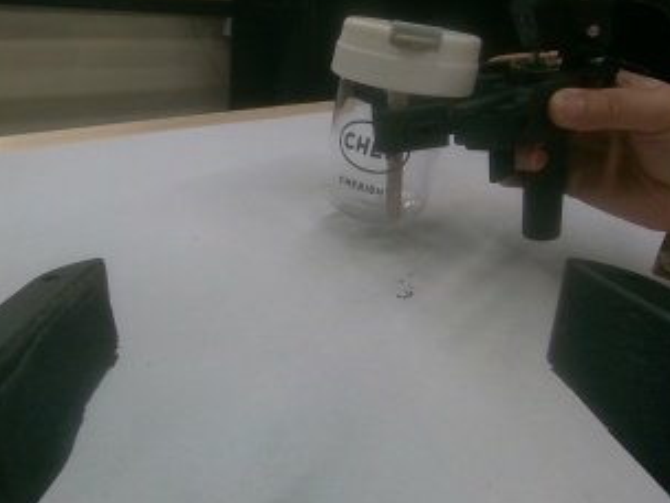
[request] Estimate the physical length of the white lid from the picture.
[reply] 8 centimeters
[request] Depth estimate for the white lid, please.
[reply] 25 centimeters
